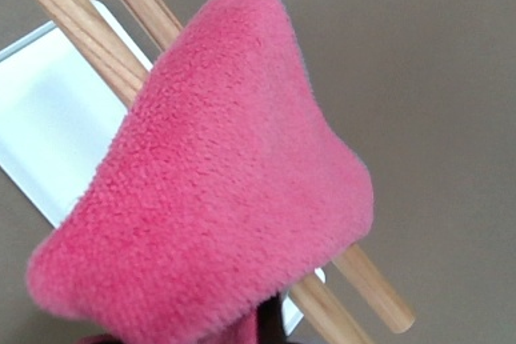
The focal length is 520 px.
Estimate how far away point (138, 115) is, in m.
0.152
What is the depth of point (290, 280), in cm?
13.7
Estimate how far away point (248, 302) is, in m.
0.129
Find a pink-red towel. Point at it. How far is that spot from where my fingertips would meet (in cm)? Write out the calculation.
Where the fingertips would meet: pixel (211, 313), depth ≈ 16.4 cm
Pink-red towel: pixel (227, 191), depth ≈ 13.9 cm
Forward = object depth − fingertip depth = 13.9 − 16.4 = -2.5 cm
Right of the fingertips ≈ 0.6 cm
Down from the fingertips ≈ -4.3 cm
Distance = √(forward² + right² + down²) = √((-2.5)² + 0.6² + (-4.3)²) = 5.0 cm
